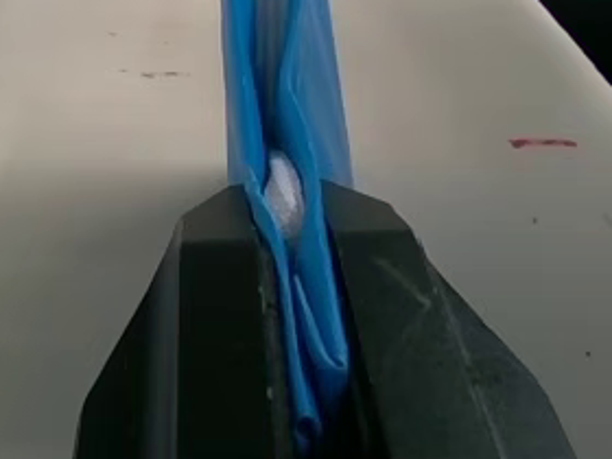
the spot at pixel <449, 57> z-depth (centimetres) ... 31.8
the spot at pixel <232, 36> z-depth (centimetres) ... 10.7
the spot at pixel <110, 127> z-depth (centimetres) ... 25.5
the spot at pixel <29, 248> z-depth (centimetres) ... 20.5
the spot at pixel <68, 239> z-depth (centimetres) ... 20.8
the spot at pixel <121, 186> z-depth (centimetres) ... 22.9
